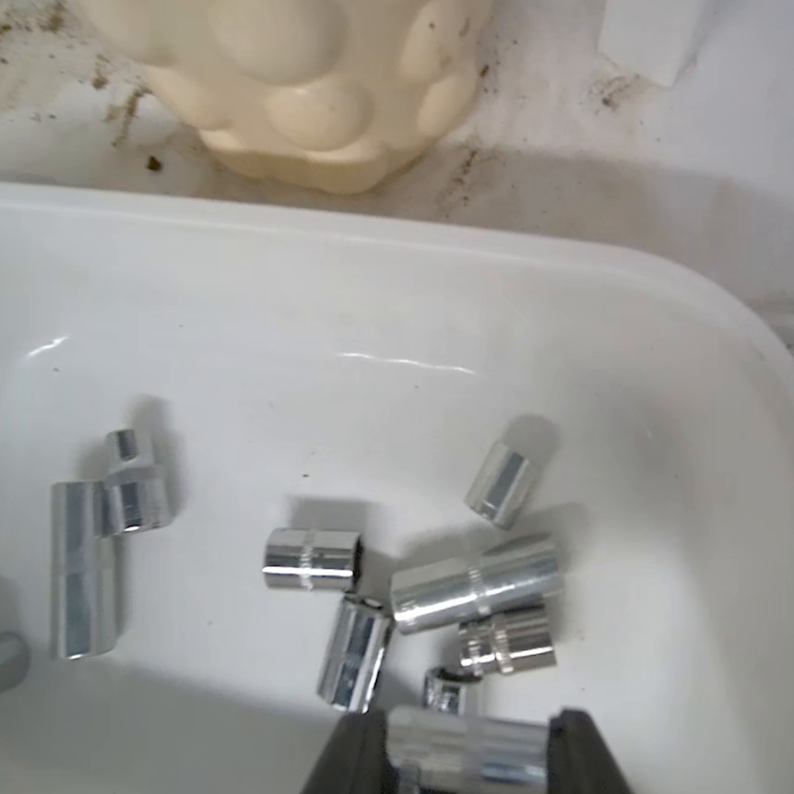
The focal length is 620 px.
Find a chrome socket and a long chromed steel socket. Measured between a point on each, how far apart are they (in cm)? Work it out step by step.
Chrome socket: at (311, 557), depth ~ 17.6 cm
Long chromed steel socket: at (465, 587), depth ~ 17.0 cm
Gap in the image plane ~ 4.4 cm
Depth gap = 17.6 - 17.0 = 0.6 cm
Distance = sqrt(gap in the image plane**2 + depth gap**2) = sqrt(4.4**2 + 0.6**2) = 4.4 cm
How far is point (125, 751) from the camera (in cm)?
18.7
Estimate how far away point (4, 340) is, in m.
0.195
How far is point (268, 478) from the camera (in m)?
0.191
